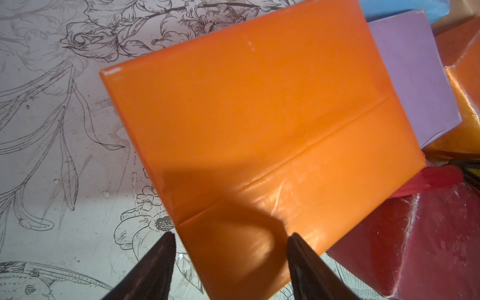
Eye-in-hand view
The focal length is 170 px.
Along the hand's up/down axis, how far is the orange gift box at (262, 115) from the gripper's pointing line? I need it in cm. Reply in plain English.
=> The up/down offset of the orange gift box at (262, 115) from the tool axis, in the tool frame, is 6.0cm up.
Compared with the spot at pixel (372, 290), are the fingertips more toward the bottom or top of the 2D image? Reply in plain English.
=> The fingertips are closer to the top edge than the spot at pixel (372, 290).
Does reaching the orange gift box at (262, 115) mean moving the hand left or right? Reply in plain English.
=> To bring the tool in line with the orange gift box at (262, 115), nudge it right.
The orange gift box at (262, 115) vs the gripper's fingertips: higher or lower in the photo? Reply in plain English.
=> The orange gift box at (262, 115) is higher in the photo.
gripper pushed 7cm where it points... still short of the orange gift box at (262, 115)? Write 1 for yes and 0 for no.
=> 0
